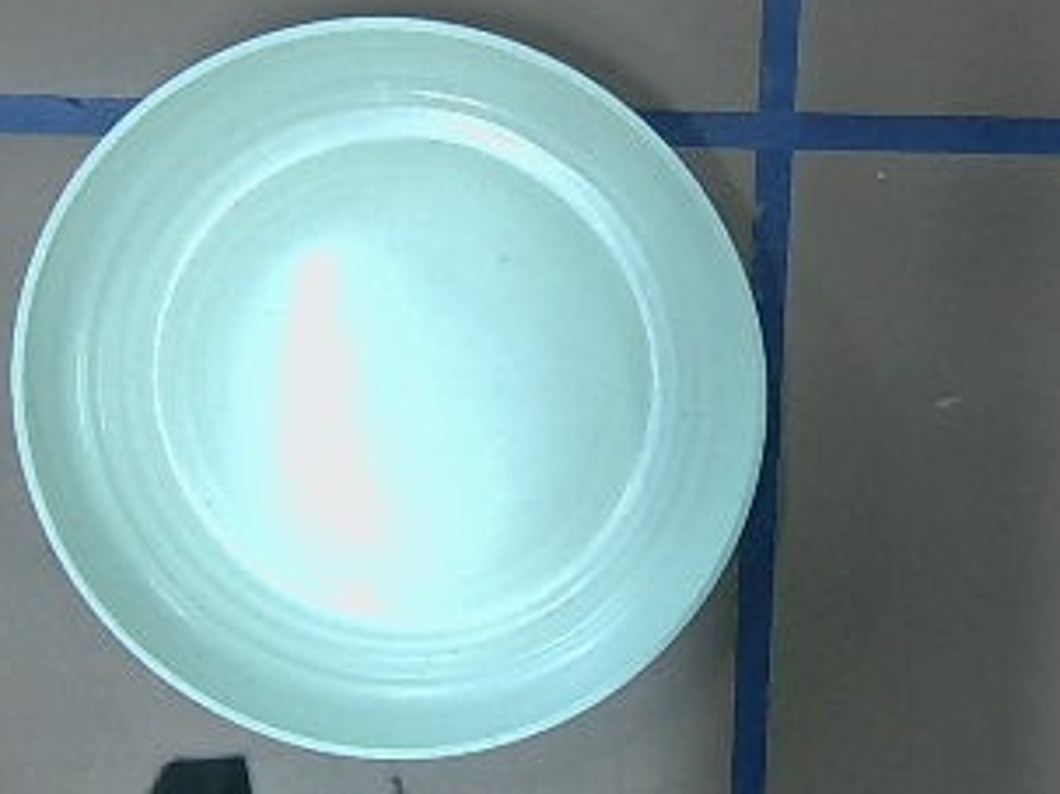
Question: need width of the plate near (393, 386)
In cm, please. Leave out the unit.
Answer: 19.6

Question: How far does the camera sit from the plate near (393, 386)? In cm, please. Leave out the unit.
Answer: 44.5

